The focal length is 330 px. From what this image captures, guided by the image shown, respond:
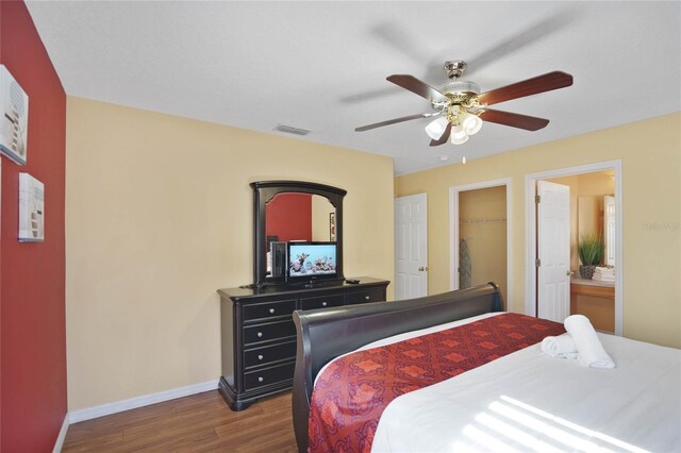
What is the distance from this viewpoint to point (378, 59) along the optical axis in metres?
2.02

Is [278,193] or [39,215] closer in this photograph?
[39,215]

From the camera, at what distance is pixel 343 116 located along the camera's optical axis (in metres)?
2.97

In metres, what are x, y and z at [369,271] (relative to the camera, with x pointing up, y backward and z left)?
(-0.57, -4.21, -0.37)

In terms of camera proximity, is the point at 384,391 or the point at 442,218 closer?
the point at 384,391

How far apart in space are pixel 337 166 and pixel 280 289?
65.4 inches

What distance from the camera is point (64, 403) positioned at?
2359mm

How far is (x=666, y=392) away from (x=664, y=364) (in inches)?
16.2

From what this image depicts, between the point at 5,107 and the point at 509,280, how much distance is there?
449 centimetres

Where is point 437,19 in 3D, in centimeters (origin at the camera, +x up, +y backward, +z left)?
(103, -166, -48)

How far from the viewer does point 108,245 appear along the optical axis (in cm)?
264

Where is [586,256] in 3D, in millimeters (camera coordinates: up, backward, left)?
(-427, -4707, -3468)

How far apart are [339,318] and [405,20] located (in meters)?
1.64

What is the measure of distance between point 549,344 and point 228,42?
2.44 meters

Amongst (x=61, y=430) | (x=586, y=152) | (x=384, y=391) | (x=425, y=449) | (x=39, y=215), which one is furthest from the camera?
(x=586, y=152)

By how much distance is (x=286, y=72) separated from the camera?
2199 mm

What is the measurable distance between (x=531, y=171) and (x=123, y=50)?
13.0 ft

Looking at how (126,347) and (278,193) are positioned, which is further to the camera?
(278,193)

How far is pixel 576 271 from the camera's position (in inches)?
190

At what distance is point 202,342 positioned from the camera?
3.03 metres

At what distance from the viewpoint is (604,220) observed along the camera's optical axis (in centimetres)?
483

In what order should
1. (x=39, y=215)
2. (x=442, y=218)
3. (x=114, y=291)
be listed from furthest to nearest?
1. (x=442, y=218)
2. (x=114, y=291)
3. (x=39, y=215)

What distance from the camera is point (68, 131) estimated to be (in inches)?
98.8
